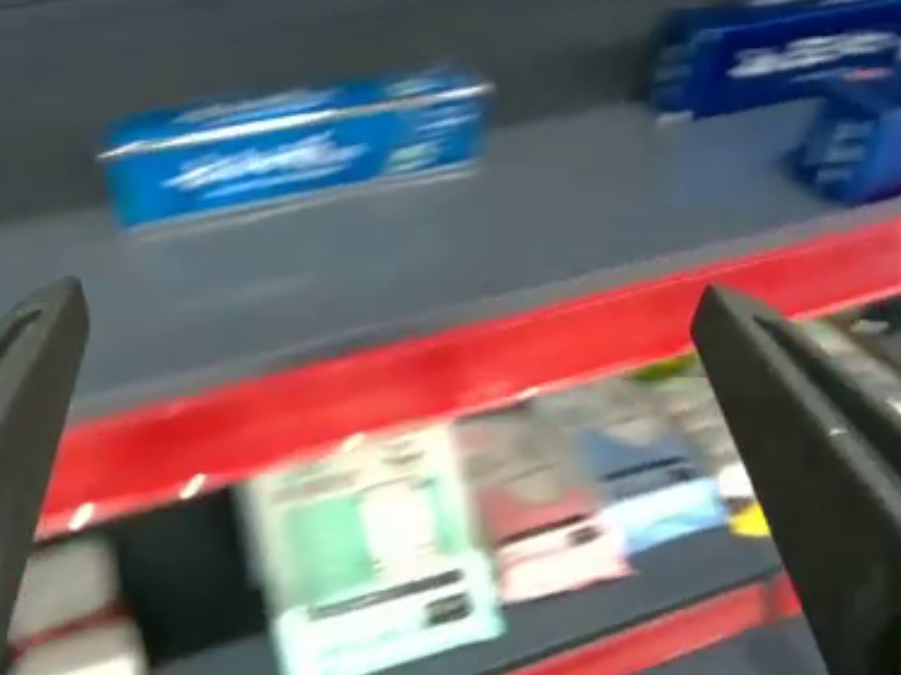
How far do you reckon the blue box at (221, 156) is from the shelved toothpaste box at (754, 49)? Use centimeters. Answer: About 30.4 centimeters.
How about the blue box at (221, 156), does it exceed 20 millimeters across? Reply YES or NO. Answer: YES
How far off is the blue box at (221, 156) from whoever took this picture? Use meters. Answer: About 0.392 meters.
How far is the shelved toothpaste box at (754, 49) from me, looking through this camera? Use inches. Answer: Its depth is about 17.6 inches.
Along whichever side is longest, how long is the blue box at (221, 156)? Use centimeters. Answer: About 19.3 centimeters.
